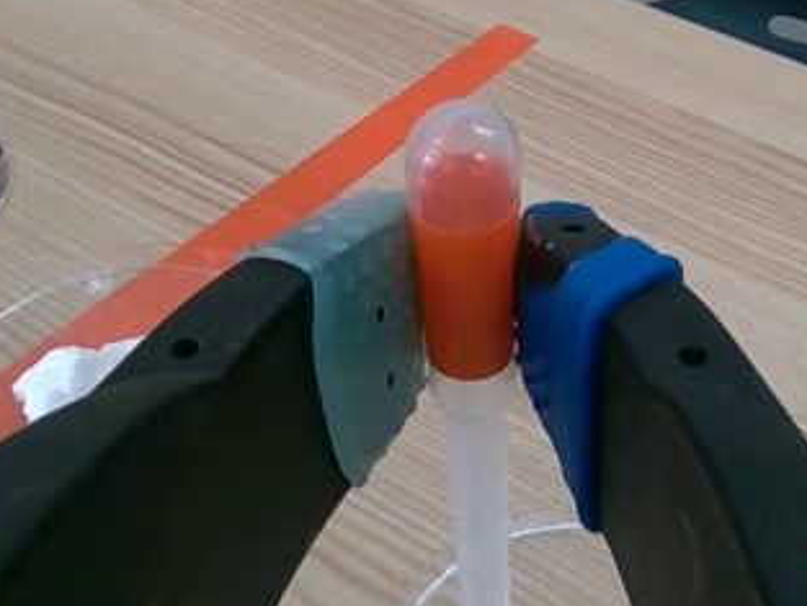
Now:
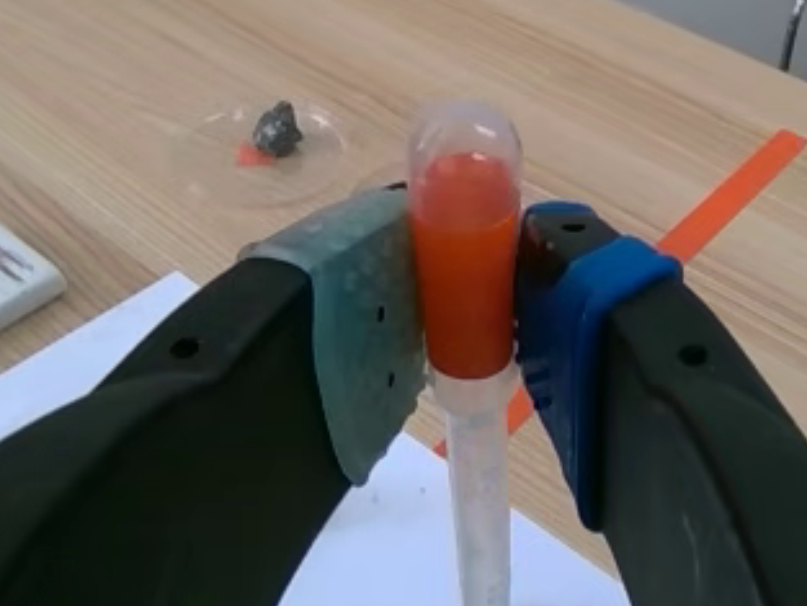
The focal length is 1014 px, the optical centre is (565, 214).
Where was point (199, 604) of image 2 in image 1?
on the gripper
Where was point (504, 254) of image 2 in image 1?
on the gripper
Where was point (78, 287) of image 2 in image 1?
out of view
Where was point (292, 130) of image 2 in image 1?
out of view
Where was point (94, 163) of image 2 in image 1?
out of view
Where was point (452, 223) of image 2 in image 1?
moved
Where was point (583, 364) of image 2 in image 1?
on the gripper
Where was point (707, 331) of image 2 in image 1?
on the gripper
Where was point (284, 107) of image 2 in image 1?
out of view
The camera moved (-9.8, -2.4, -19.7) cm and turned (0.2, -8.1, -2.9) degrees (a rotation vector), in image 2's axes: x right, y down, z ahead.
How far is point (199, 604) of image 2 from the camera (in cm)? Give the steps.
Same point in image 1: it moves with the camera, so can't triangulate
Depth ≈ 7.8 cm
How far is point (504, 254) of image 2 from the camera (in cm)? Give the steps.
Same point in image 1: it moves with the camera, so can't triangulate
Depth ≈ 10.5 cm
